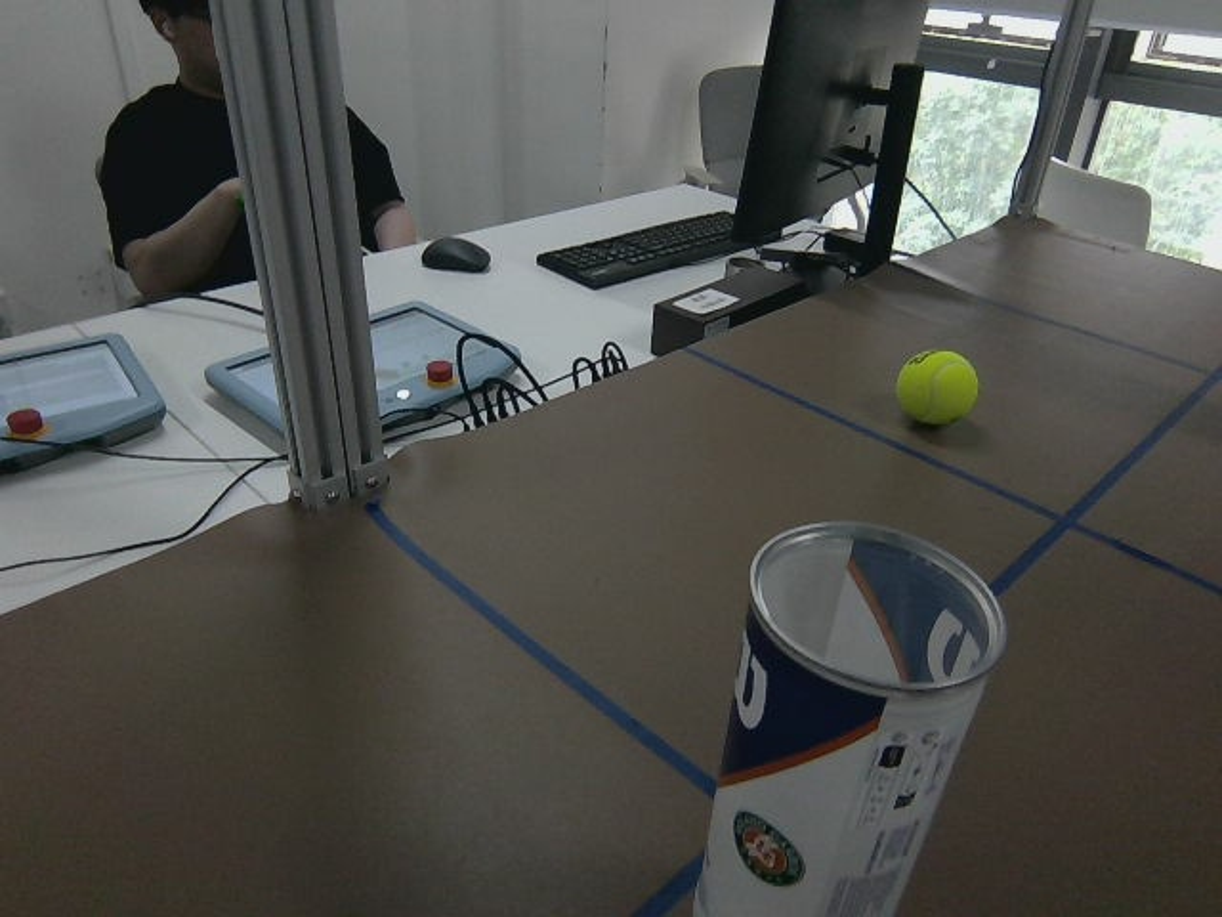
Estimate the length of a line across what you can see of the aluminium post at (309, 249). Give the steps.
Actual size ≈ 6.6 cm
Opposite edges: (255, 256), (359, 243)
Size in the image = sqrt((359 - 255)^2 + (256 - 243)^2) = 105 px
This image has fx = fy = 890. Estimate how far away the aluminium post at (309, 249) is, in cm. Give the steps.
Distance = focal length * actual size / size in the image = 890 * 6.6 / 105 = 55.9 cm
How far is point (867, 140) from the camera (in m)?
1.276
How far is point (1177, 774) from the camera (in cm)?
52.1
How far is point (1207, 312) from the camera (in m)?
1.281
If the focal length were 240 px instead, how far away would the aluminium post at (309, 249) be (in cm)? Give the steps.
Distance = focal length * actual size / size in the image = 240 * 6.6 / 105 = 15.1 cm
